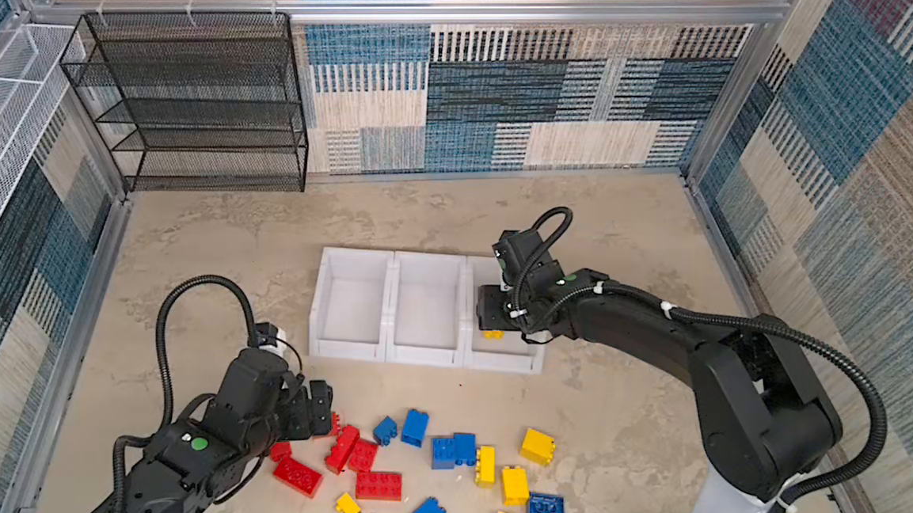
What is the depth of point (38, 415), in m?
0.972
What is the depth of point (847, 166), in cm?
85.6
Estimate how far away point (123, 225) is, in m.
1.181
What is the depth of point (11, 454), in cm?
90.8
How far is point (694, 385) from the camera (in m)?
0.514
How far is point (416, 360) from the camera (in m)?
0.936
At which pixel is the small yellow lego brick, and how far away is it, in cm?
(348, 509), 81.7 cm
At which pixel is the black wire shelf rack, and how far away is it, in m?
(178, 101), 1.113 m
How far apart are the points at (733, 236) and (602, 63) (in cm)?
41.6
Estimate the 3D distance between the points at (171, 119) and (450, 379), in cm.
70.8
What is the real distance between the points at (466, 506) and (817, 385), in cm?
47.9
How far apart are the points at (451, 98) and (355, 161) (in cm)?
24.2
